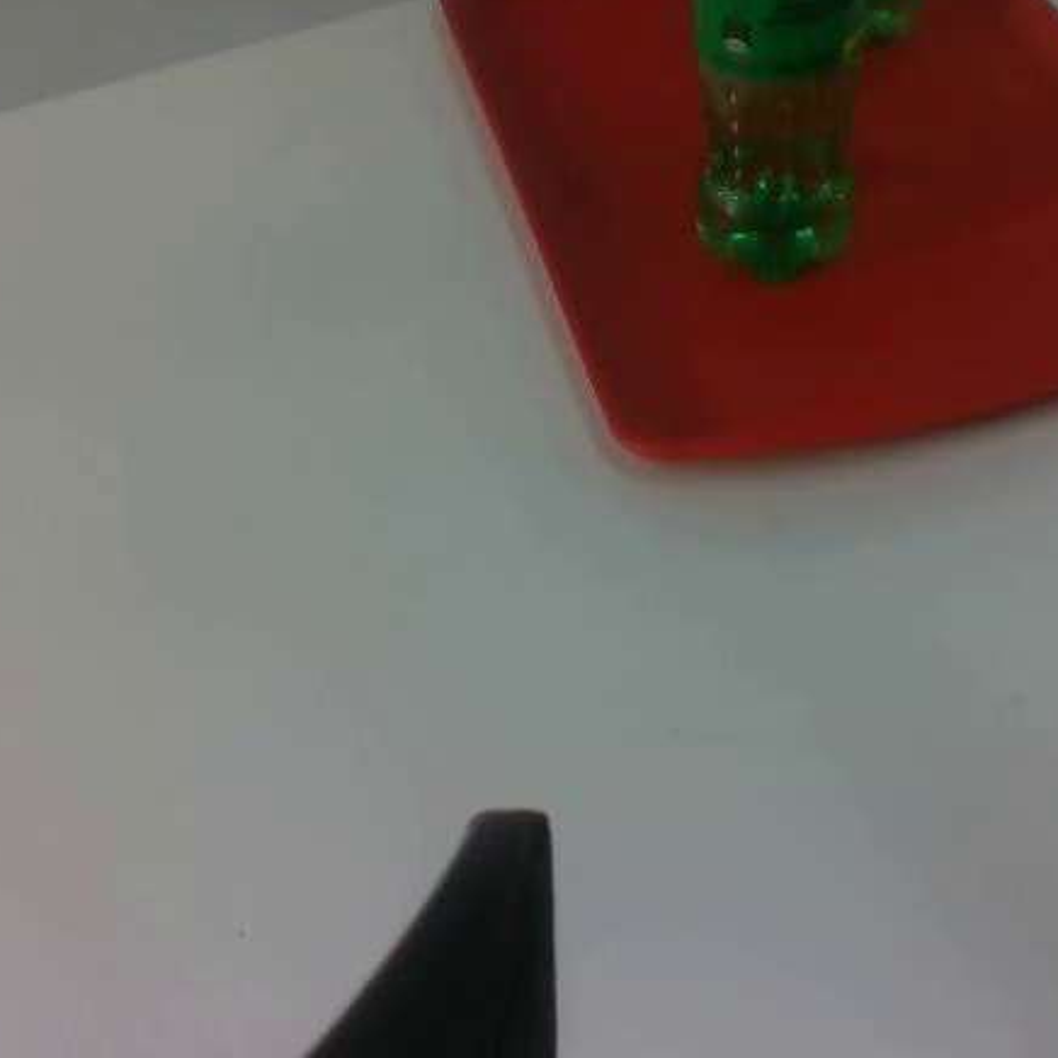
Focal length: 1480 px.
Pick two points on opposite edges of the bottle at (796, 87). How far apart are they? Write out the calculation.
Real span ~ 5.4 cm
Edge pixels: (702, 87), (855, 87)
Apparent span = 855 - 702 = 153 px
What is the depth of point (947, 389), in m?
0.537
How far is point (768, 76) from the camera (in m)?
0.510
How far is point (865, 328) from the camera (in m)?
0.563
